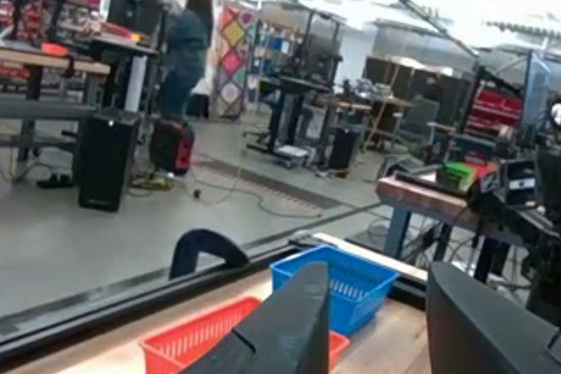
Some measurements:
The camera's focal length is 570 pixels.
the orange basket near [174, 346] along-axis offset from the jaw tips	288 millimeters
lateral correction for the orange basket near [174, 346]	Left
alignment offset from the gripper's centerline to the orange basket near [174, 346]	Left 137 millimeters and down 215 millimeters
